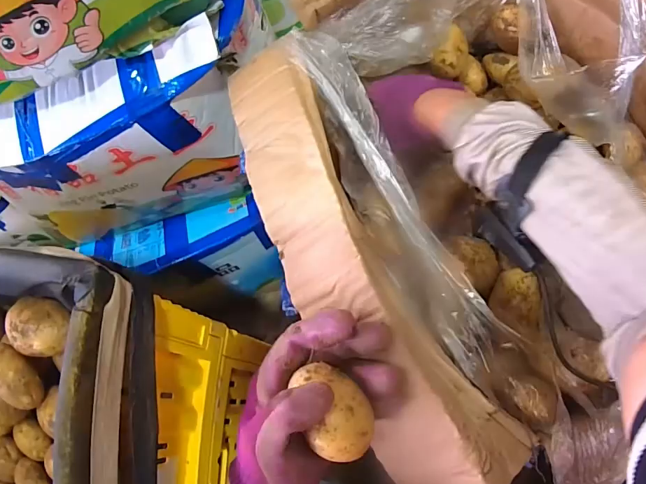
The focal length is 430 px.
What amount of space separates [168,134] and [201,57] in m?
0.089

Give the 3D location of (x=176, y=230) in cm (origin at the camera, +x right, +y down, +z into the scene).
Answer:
(-23.0, -1.9, 64.4)

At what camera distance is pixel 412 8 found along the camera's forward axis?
38.4 cm

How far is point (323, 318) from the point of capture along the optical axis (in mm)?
267

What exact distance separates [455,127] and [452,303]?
0.493 ft

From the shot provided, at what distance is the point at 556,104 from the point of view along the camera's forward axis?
428 mm

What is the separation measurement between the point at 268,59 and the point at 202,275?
1.360 feet

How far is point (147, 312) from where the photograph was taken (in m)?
0.322

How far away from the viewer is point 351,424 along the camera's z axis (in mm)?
249

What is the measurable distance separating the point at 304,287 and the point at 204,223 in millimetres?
367

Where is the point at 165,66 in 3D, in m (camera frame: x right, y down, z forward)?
(-0.151, -0.161, 0.357)

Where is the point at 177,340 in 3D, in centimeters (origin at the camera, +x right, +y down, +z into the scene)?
(-14.1, 9.1, 38.4)

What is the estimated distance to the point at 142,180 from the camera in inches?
18.83

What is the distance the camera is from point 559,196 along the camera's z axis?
0.251 meters

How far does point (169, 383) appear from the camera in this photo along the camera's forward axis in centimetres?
38.8

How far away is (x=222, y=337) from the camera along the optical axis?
0.467 m
